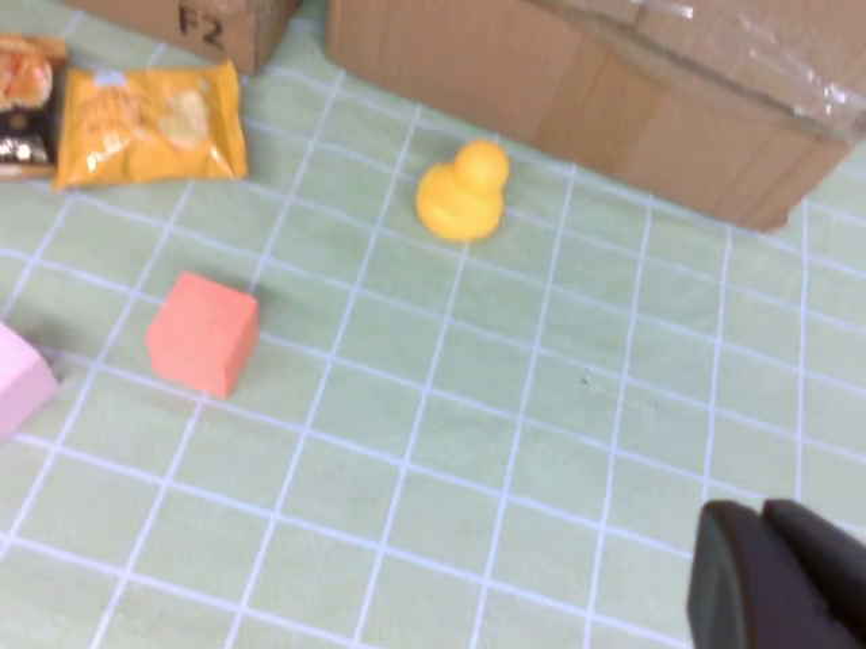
the orange pack near (150, 126) grip opening:
58 mm
the orange pack near (150, 126) longest visible dimension:
84 mm
camera-to-yellow duck distance:
421 mm
